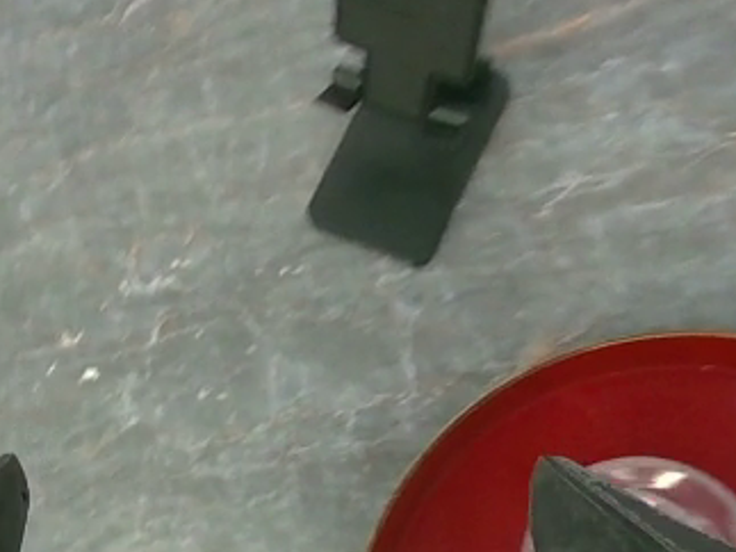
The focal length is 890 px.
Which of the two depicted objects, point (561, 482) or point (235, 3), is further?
point (235, 3)

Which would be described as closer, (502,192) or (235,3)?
(502,192)

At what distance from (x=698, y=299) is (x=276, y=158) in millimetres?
226

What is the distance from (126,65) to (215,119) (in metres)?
0.070

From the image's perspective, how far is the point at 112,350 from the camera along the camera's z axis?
0.466 meters

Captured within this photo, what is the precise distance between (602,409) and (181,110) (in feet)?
0.917

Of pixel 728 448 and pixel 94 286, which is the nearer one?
pixel 728 448

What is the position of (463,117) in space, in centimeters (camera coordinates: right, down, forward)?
(4.3, -7.1, 42.1)

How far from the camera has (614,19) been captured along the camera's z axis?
1.609 ft

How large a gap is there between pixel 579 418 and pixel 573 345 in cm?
3.6

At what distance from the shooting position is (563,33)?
49.2cm

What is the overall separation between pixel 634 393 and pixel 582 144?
0.131m

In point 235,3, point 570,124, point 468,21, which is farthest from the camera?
point 235,3

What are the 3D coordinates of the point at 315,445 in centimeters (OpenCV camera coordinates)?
(-2.6, 8.4, 43.5)

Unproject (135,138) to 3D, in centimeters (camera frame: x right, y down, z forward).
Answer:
(-13.3, -7.8, 50.7)

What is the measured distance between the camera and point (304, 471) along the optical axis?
16.98 inches

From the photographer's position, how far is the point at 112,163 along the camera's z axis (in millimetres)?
503

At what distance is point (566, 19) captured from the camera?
0.494 metres

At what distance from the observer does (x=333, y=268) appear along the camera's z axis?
0.465m

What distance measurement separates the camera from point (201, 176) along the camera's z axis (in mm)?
492

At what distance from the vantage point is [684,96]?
471 mm

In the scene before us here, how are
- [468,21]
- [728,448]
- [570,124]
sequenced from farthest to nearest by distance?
1. [570,124]
2. [728,448]
3. [468,21]

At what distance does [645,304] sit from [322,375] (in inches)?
6.27
